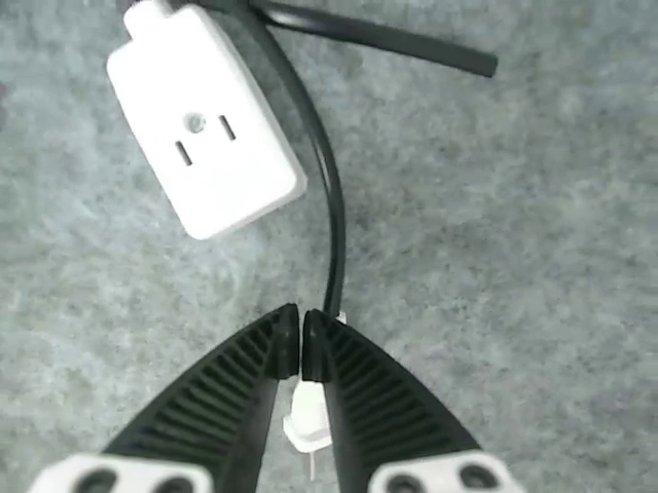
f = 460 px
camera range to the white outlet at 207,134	108mm
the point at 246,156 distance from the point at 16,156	73mm
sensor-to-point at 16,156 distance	131mm
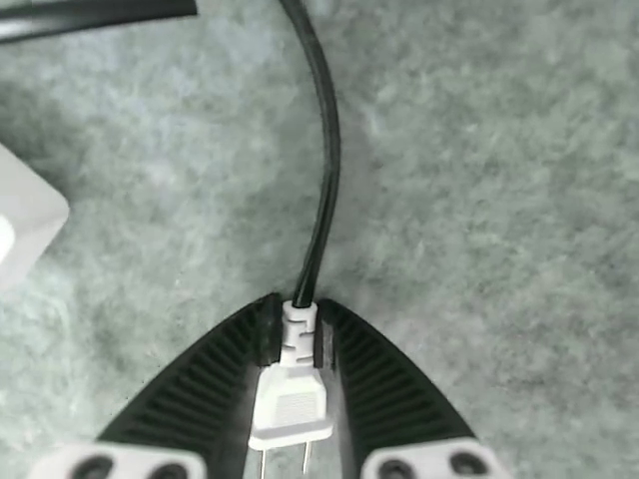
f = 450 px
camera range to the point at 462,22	89mm
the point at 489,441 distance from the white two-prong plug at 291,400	66mm
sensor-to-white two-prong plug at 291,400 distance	118mm
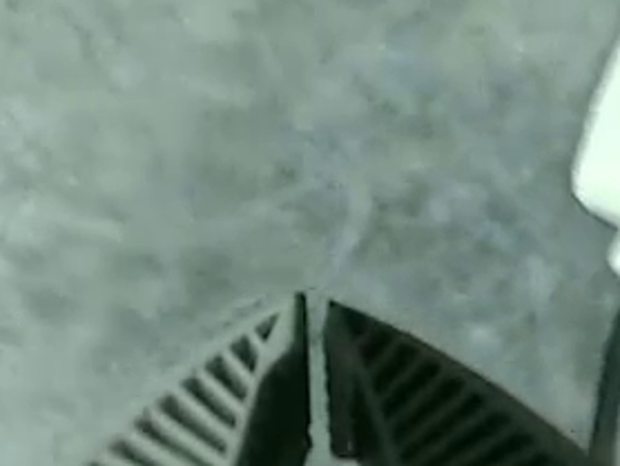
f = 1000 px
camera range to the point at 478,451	98mm
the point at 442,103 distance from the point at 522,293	33mm
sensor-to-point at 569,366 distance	163mm
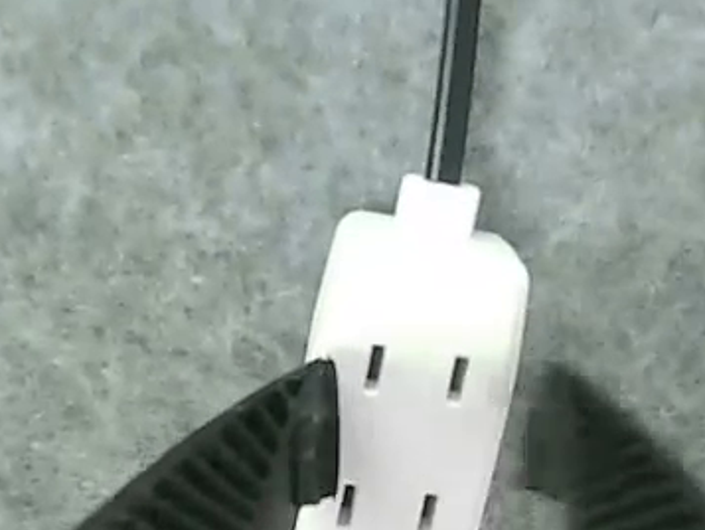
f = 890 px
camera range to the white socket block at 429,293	126mm
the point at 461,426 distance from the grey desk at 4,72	84mm
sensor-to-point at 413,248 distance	127mm
